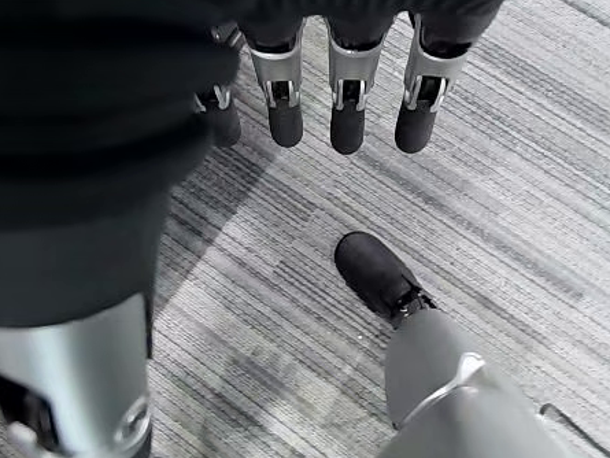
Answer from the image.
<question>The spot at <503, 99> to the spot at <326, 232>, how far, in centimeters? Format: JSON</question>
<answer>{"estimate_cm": 29.2}</answer>
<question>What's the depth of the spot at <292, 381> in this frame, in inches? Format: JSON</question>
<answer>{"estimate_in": 21.0}</answer>
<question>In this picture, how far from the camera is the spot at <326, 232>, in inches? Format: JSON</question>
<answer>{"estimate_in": 22.0}</answer>
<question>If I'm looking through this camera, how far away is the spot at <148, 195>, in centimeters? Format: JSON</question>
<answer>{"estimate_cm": 6.2}</answer>
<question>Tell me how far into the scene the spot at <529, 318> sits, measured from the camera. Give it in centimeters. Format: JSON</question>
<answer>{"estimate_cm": 52.6}</answer>
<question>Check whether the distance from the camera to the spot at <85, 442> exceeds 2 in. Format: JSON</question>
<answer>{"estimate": true}</answer>
